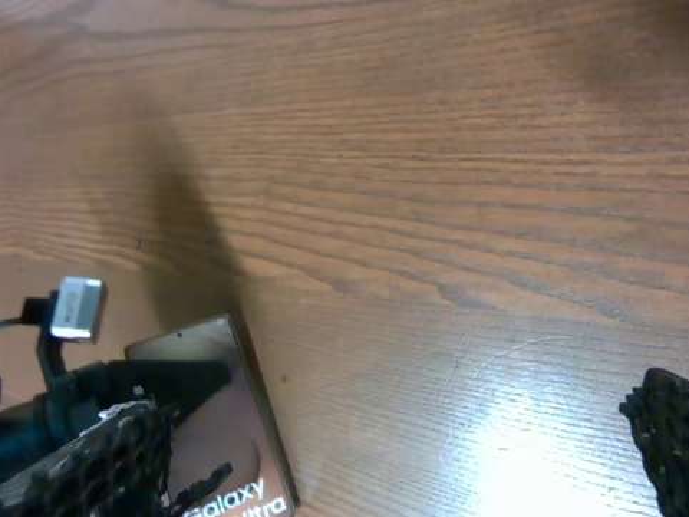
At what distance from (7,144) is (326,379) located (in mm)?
525

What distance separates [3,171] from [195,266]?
1.206 feet

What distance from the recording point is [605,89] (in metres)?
0.234

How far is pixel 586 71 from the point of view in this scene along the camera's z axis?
23.9 centimetres

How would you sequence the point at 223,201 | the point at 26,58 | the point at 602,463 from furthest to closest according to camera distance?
the point at 26,58, the point at 223,201, the point at 602,463

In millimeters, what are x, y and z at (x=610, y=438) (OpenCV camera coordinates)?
(143, 96, 236)

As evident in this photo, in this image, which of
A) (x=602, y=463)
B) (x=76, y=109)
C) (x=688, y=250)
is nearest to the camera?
(x=688, y=250)

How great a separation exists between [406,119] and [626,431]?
249mm

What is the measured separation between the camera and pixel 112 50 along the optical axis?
0.476 metres

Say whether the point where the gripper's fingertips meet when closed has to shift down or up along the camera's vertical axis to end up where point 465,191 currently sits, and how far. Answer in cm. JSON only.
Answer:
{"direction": "up", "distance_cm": 7.5}

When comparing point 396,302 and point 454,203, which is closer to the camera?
point 454,203

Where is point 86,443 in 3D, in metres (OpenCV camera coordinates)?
(-0.041, 0.030, 0.079)

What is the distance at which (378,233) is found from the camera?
1.027 feet

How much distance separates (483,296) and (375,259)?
7.8cm

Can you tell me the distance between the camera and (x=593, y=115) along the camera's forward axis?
0.238 metres

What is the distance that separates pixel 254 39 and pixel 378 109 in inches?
5.22

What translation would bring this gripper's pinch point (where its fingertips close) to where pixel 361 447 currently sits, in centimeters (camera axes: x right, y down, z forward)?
(0.4, 9.7, 23.1)

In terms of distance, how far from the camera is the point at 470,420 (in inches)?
11.03

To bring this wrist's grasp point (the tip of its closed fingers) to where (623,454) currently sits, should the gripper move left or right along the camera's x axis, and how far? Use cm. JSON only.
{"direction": "right", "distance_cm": 4.5}

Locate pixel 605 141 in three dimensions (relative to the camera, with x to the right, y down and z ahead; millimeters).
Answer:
(139, -62, 235)

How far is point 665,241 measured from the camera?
22.0cm

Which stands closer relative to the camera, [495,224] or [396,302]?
[495,224]

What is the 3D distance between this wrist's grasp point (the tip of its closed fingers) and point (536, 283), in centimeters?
19.2

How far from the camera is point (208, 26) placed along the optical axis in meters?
0.400

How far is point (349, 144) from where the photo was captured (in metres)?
0.325

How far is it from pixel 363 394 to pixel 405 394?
0.106ft
